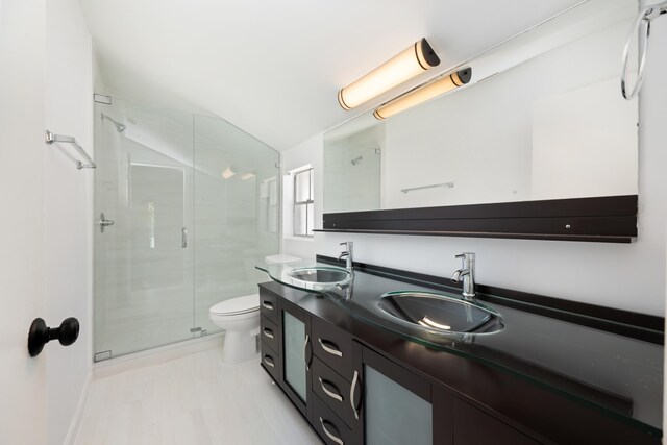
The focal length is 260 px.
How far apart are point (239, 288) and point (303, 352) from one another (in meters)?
1.60

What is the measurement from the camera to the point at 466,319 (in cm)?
111

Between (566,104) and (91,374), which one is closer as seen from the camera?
(566,104)

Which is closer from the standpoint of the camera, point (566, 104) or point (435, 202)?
point (566, 104)

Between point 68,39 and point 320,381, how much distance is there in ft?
7.54

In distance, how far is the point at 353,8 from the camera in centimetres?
125

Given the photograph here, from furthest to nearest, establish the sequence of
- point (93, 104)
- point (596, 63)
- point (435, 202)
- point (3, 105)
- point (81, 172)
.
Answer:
point (93, 104) → point (81, 172) → point (435, 202) → point (596, 63) → point (3, 105)

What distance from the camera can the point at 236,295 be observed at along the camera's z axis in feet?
9.39

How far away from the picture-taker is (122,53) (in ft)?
6.72

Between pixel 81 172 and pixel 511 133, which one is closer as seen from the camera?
pixel 511 133

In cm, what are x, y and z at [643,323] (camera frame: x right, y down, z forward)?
(96, 31, 82)

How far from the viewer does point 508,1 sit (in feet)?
3.34

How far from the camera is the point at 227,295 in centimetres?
281

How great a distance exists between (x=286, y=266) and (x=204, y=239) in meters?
1.12

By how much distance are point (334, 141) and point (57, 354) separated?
2.05 m

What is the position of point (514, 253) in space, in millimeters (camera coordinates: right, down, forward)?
(781, 135, 1137)

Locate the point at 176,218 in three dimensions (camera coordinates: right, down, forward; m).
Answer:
(-1.52, -0.04, 2.56)

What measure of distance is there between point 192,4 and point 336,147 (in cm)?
121

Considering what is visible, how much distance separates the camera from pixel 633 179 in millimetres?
847

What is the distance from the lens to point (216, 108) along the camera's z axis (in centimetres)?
252

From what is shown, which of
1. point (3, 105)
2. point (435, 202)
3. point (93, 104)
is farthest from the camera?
point (93, 104)

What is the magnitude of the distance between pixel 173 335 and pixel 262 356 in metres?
1.07

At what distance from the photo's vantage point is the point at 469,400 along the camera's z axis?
0.71m
